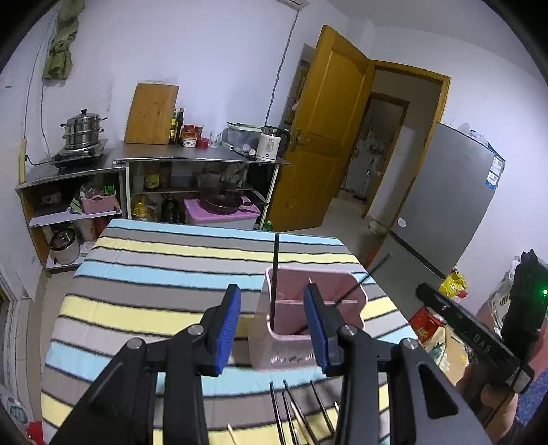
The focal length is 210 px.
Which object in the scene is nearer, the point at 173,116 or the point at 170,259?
the point at 170,259

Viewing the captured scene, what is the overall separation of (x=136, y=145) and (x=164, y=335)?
4.298ft

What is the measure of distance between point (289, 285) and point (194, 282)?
19.8cm

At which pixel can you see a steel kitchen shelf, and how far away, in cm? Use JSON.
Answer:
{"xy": [192, 159], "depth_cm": 107.1}

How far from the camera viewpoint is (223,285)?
15.96 inches

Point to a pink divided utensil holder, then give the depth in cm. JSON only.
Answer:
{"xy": [294, 286], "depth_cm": 30.7}

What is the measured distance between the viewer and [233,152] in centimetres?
139.7

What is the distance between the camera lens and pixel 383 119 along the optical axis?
2857 millimetres

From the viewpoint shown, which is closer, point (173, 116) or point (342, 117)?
point (173, 116)

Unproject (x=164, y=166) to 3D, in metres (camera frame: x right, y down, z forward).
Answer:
(-0.749, -0.482, 1.295)

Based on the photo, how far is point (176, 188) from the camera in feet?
4.647

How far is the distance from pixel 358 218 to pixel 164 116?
2.837 m

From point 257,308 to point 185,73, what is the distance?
1.565m

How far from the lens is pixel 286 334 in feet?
0.950

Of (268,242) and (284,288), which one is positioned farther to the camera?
(268,242)

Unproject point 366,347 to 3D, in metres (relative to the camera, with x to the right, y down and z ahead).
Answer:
(0.036, 0.042, 0.064)

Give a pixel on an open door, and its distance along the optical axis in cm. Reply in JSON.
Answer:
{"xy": [329, 123], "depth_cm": 158.1}

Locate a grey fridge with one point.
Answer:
(456, 202)

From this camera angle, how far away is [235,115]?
1468 millimetres

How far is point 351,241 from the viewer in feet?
7.557

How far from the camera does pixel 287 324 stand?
10.92 inches
